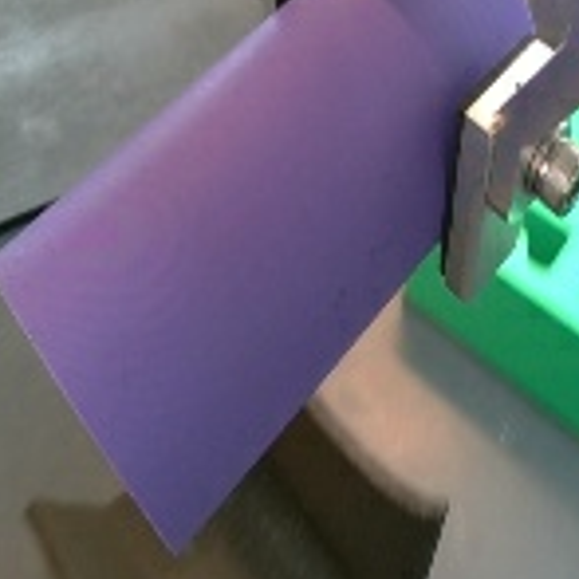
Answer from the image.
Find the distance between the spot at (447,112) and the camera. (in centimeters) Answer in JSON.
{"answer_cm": 12.4}

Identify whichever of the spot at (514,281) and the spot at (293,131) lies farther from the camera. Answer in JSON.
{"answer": "spot at (514,281)"}

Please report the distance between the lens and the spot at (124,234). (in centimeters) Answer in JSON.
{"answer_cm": 10.8}

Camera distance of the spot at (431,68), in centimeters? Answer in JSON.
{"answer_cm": 12.3}

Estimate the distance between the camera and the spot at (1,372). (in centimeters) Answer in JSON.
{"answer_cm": 33.3}

